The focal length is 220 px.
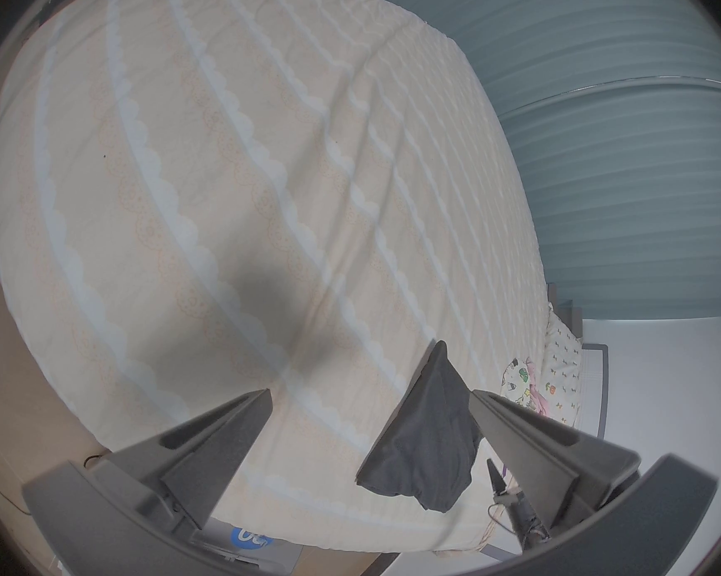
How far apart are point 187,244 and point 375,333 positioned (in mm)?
174

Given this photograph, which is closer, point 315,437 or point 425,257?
point 315,437

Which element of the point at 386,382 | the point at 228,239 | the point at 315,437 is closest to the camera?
the point at 228,239

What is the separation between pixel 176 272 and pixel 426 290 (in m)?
0.253

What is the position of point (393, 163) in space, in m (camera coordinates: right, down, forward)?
(0.039, -0.151, 0.240)

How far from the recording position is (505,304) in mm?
491

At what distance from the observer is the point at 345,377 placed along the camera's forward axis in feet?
0.615

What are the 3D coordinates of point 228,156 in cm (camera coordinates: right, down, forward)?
(-9.6, -9.5, 12.9)

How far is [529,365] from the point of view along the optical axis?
2.137 ft

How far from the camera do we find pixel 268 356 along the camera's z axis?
14.6 cm

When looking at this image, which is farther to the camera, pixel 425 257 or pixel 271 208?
pixel 425 257

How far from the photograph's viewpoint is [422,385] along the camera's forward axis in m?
0.243

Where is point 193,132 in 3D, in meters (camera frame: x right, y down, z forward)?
(-0.121, -0.111, 0.111)

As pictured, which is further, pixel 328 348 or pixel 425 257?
pixel 425 257

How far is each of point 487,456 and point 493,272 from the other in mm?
509

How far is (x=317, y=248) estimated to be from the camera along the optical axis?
0.176m

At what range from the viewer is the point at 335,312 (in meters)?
0.185

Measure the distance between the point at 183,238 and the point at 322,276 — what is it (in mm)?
106

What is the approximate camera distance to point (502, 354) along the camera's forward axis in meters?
0.474

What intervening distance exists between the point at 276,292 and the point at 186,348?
0.072 m

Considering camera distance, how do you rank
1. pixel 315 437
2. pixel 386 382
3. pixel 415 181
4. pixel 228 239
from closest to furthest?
pixel 228 239 → pixel 315 437 → pixel 386 382 → pixel 415 181

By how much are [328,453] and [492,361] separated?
41.1 cm

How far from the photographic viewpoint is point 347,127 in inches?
7.72
